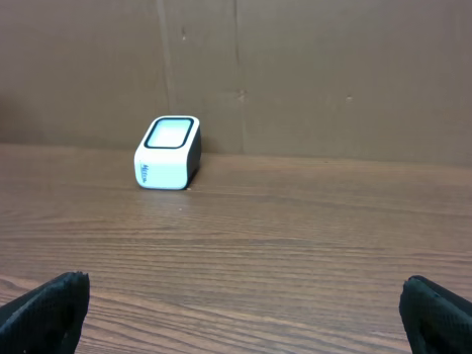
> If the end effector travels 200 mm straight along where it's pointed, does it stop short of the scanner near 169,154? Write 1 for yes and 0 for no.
1
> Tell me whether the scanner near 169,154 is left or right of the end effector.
left
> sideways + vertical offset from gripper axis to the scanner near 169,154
left by 122 mm; down by 118 mm
